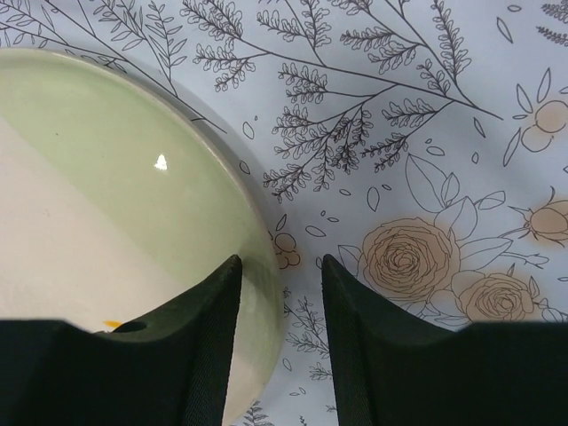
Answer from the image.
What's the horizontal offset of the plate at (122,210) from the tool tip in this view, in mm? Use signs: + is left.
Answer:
71
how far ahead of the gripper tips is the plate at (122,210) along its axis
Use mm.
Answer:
20
